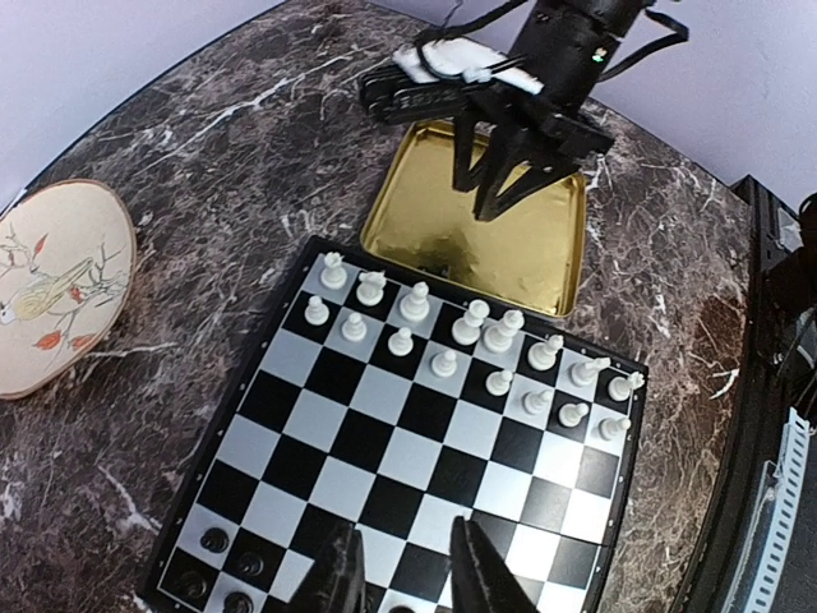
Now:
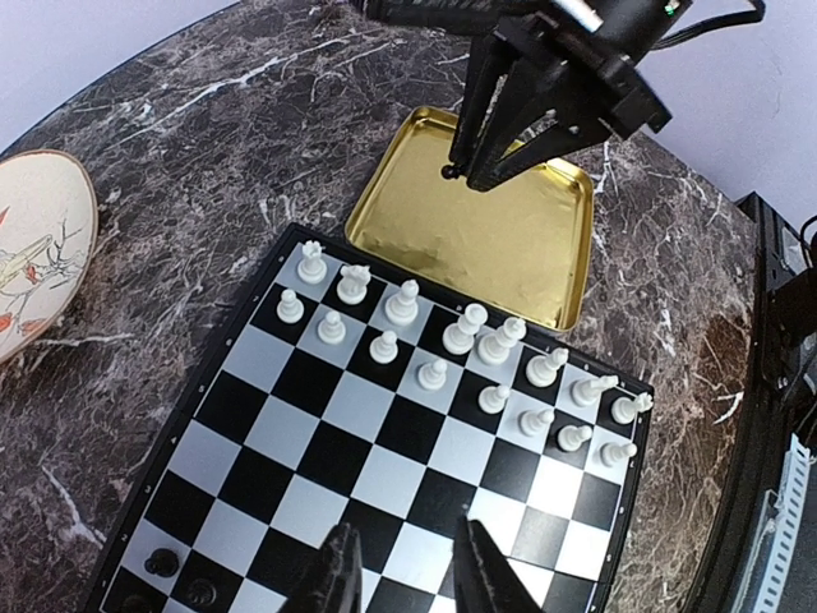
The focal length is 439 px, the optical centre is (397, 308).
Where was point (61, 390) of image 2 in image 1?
[113, 396]
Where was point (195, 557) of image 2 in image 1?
[243, 533]
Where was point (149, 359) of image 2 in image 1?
[193, 364]
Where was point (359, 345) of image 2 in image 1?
[379, 341]
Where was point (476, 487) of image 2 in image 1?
[487, 461]
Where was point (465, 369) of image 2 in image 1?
[473, 358]
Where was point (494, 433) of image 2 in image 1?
[501, 413]
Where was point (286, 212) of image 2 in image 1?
[306, 226]
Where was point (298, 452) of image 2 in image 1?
[330, 437]
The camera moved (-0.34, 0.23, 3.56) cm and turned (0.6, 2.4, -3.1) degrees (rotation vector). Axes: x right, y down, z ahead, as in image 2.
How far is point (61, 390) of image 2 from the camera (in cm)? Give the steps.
Same point in image 1: (113, 396)
Lens distortion: too large to triangulate
Depth ~ 22.0 cm
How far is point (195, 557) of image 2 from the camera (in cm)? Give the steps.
Same point in image 1: (243, 533)
Lens distortion: too large to triangulate
Depth ~ 18.5 cm
